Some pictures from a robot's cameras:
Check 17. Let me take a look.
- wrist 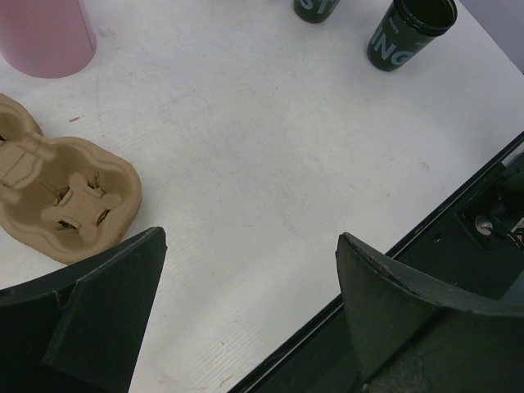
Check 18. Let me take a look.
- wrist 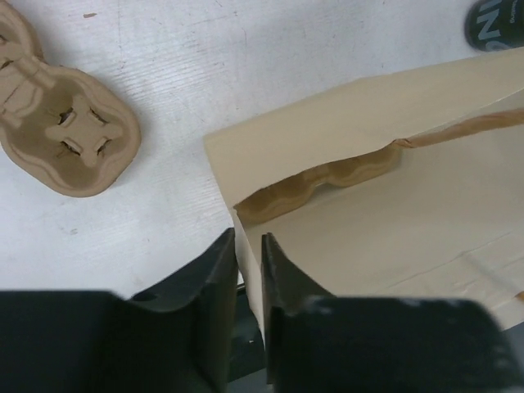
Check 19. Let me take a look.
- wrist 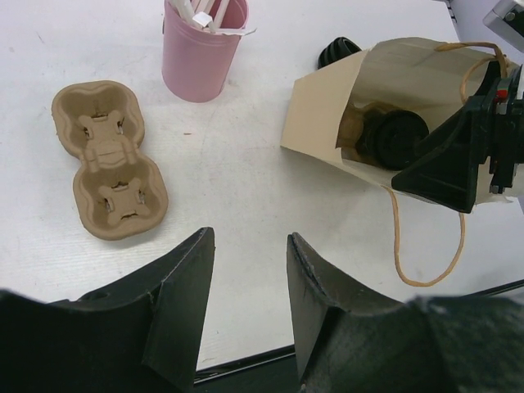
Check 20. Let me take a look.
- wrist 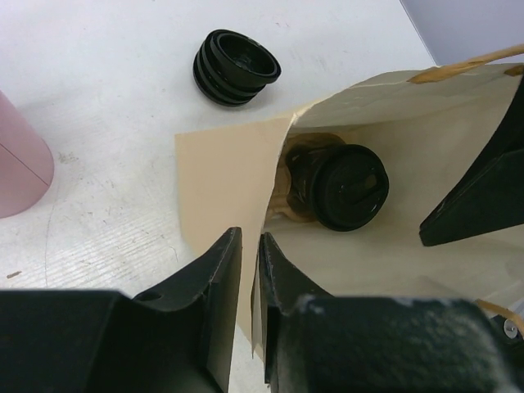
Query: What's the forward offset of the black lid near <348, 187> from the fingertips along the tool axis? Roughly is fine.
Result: 5 inches
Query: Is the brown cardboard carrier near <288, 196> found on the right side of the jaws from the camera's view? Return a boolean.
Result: True
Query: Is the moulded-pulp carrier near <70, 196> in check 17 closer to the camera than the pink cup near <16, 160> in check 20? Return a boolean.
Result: False
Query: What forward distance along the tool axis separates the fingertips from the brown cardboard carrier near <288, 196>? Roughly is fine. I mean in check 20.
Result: 5 inches
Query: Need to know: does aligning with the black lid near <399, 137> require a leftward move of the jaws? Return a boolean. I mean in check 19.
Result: False
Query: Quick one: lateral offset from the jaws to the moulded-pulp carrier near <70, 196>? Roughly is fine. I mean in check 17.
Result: 7 inches to the left
